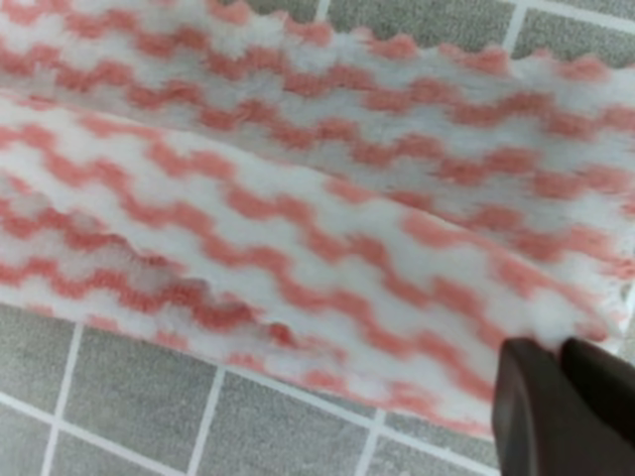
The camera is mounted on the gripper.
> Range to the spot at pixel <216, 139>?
16.5 cm
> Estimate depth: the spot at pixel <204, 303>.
16.3 cm
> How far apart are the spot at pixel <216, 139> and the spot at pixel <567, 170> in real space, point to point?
9.0 cm
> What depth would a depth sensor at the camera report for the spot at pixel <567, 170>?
14.8 cm
